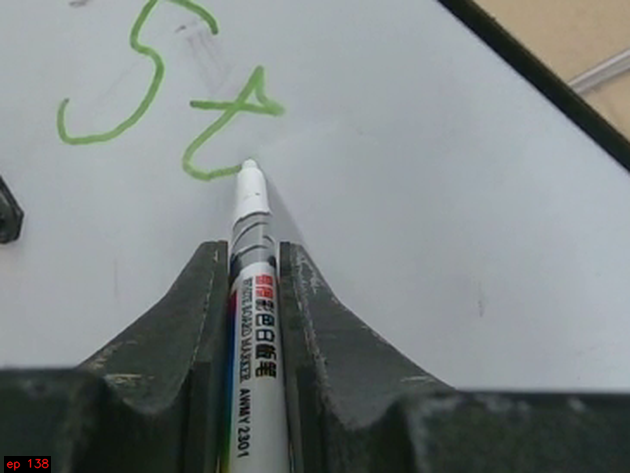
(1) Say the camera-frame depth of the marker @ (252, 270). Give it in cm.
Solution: It's roughly 13.6 centimetres from the lens.
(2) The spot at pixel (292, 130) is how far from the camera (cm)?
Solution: The depth is 18.2 centimetres.
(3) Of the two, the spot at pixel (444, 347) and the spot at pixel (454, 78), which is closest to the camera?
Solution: It's the spot at pixel (454, 78).
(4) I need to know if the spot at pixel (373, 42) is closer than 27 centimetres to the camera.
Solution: Yep.
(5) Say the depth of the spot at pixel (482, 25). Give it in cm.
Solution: The spot at pixel (482, 25) sits about 16.3 centimetres away.
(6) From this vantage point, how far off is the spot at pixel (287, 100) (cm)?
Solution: I'd estimate 17.9 centimetres.
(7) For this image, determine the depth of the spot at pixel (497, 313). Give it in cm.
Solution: 18.6 centimetres or so.
